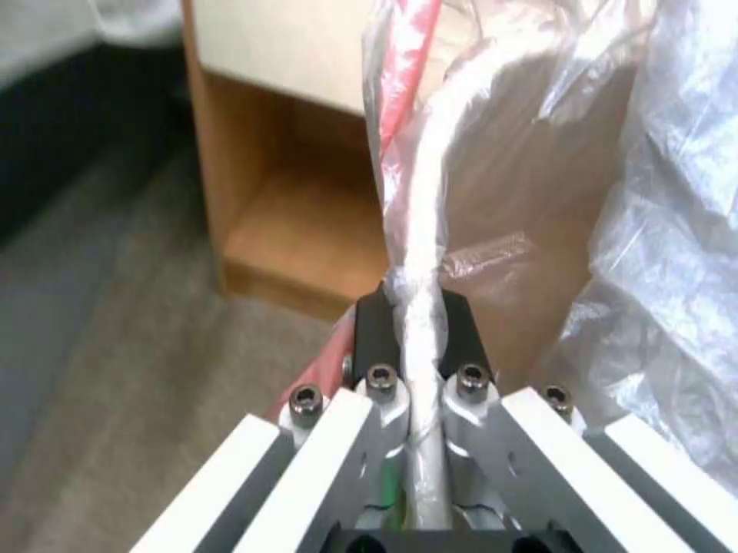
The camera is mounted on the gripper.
Please verify whether the lens is less than 100 centimeters from pixel <227, 303>.
Options: No | Yes
Yes
What's the z-distance of pixel <169, 173> from the camera?
Options: 32.6 centimeters | 69.5 centimeters | 7.2 centimeters | 15.3 centimeters
69.5 centimeters
Find the depth of pixel <136, 472>.
Options: 43.5 centimeters | 20.4 centimeters
43.5 centimeters
How far back from pixel <89, 498> is pixel <308, 275> along the optical axis?
Options: 14.0 centimeters | 7.6 centimeters | 25.7 centimeters
14.0 centimeters
How far is pixel <258, 29> from where the picture was taken?
Options: 19.6 centimeters | 10.7 centimeters | 36.1 centimeters
36.1 centimeters
What's the camera depth reading for pixel <309, 206>?
Options: 63.4 centimeters | 38.1 centimeters | 13.7 centimeters | 22.9 centimeters
63.4 centimeters
